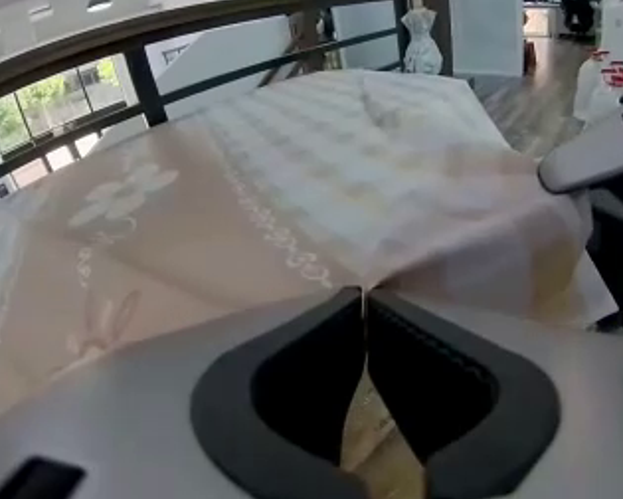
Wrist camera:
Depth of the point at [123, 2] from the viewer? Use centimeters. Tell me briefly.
Relative to the camera, the point at [123, 2] sits at a depth of 386.0 centimeters.
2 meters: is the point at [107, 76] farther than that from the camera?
yes
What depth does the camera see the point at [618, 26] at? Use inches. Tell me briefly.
In camera coordinates, the point at [618, 26] has a depth of 43.3 inches.
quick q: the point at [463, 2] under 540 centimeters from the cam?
yes
